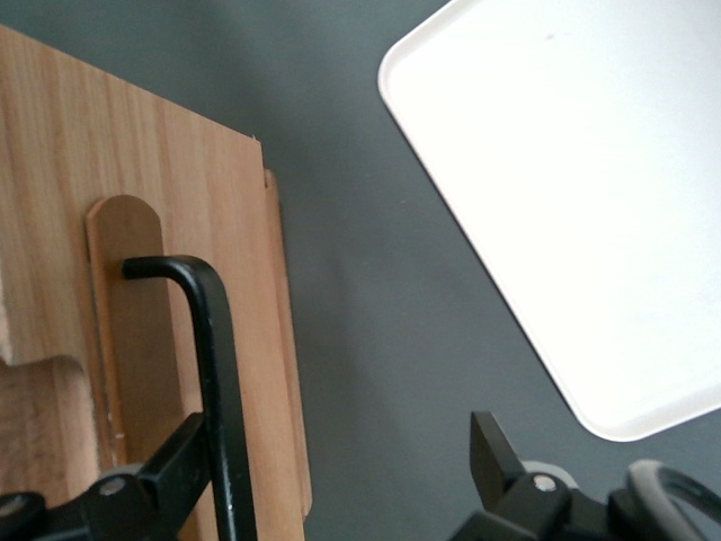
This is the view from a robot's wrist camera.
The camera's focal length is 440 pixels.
[request] Find the black handle. Give the pixel, then the depth in m. It may not be in the frame, in which case answer "null".
[reply] (214, 373), 0.13 m
